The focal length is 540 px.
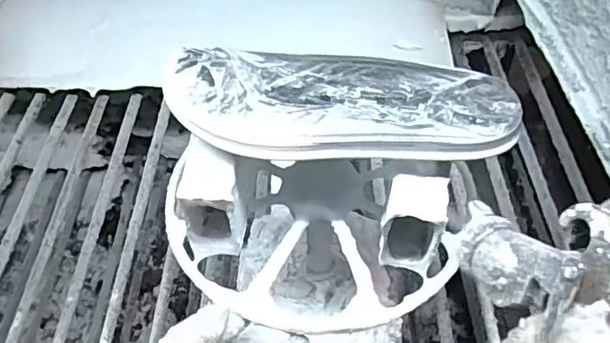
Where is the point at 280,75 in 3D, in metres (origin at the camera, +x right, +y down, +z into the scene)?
(-0.018, -0.073, 0.416)

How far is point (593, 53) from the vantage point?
2.438ft

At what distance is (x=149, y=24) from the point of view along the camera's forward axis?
41.62 inches

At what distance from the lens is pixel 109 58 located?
3.423 ft

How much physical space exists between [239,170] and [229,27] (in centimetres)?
65.2

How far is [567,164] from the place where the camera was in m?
0.921

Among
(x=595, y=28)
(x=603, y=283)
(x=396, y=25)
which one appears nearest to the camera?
(x=603, y=283)

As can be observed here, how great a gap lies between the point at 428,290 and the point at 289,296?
0.228m

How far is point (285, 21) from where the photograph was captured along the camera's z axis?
3.358 feet

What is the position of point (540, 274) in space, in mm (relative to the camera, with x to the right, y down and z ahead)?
(99, 43, 228)

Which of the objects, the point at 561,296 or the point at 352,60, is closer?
the point at 561,296

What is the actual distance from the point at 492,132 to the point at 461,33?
83.1cm

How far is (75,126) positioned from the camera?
106.2cm

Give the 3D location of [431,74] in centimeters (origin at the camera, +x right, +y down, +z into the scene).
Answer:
(9.7, -7.4, 41.4)

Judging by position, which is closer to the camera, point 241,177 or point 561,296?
point 561,296

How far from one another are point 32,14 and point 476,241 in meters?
1.158

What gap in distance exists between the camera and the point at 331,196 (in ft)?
1.598

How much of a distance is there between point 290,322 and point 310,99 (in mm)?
176

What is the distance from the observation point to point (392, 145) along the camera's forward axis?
392mm

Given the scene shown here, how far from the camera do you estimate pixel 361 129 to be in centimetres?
39.3

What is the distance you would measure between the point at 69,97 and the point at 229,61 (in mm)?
765

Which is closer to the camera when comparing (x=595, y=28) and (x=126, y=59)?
(x=595, y=28)

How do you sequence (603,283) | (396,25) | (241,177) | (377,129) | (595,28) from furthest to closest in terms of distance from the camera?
(396,25) > (595,28) > (241,177) > (377,129) > (603,283)
